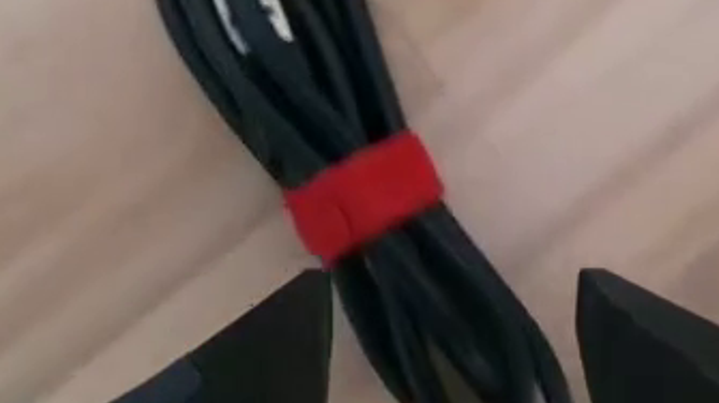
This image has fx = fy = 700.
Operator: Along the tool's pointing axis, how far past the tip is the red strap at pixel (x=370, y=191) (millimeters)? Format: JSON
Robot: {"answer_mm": 20}
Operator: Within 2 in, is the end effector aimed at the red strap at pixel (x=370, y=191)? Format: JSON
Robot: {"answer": true}
